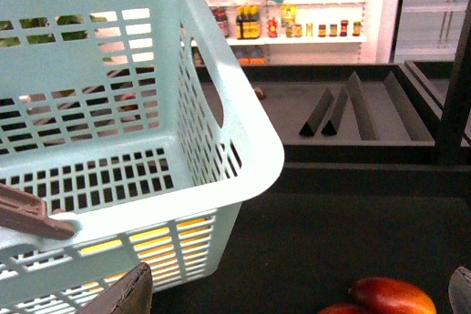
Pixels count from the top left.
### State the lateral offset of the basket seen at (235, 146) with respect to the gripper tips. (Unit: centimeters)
3.3 centimeters left

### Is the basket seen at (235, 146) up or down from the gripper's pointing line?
down

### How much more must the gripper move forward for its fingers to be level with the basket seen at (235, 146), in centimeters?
16.3 centimeters

